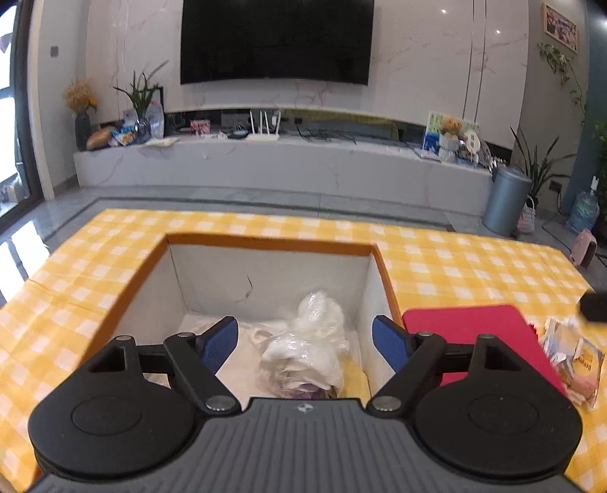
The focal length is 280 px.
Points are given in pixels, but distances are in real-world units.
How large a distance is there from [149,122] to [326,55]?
1.294 m

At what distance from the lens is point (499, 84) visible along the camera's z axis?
1332 mm

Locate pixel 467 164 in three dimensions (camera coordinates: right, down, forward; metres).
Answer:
(1.044, -0.581, 1.556)

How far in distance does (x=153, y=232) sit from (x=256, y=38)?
4.872 feet

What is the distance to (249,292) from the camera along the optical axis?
304mm

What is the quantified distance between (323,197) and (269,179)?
0.343 m

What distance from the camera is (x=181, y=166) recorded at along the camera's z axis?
165.9 centimetres

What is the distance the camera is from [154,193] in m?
1.638

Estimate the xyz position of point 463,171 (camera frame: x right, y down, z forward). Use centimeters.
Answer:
(96.2, -51.1, 149.7)

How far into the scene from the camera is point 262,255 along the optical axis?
10.99 inches

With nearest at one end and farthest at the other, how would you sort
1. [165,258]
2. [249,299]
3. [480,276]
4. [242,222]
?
[165,258], [249,299], [480,276], [242,222]

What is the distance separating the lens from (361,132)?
1712 mm

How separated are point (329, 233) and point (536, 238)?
1.830 m

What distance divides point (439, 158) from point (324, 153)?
2.413 ft

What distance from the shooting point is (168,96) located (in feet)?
5.288

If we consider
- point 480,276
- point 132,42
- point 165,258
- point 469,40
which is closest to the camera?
point 165,258

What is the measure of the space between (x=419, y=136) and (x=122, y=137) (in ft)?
6.813

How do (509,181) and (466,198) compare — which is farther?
(466,198)

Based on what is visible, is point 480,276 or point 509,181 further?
point 509,181

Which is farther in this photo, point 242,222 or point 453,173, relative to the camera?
point 453,173

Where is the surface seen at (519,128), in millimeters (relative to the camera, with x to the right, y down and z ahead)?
(1555, -917, 1474)

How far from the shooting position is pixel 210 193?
5.391 ft

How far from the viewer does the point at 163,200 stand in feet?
5.084
